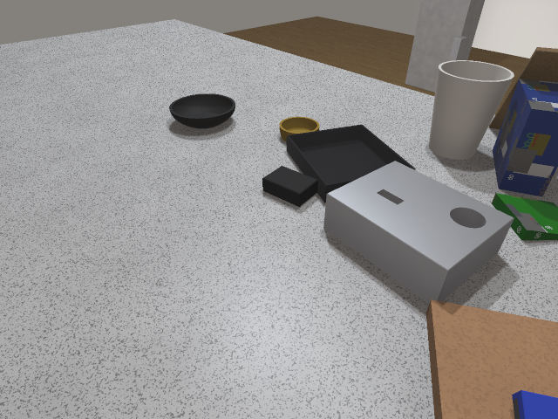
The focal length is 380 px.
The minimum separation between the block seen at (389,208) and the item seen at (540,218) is 0.032 m.
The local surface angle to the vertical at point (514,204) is 79 deg.
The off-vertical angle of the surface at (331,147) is 88 deg.
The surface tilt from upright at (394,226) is 90 deg.
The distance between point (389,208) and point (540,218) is 0.152 m.
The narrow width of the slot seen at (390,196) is 0.009 m.
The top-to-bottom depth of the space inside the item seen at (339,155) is 0.018 m.
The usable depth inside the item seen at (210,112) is 0.021 m.
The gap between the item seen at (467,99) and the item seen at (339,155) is 0.064 m.
